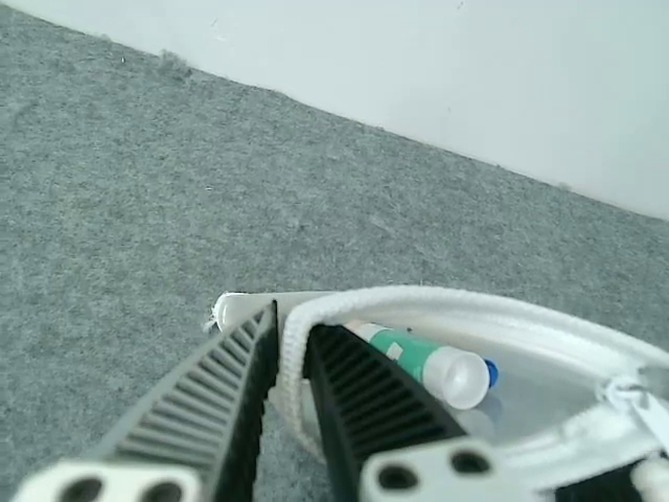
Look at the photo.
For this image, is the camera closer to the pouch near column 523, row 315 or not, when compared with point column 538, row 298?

yep

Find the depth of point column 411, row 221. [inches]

That's 14.1in.

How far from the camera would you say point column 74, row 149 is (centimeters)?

Its depth is about 33.6cm.

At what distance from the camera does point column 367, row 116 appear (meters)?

I'd estimate 0.415m.

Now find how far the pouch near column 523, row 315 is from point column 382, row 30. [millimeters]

About 289mm, straight-line.

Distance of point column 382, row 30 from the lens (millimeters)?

About 367mm from the camera.

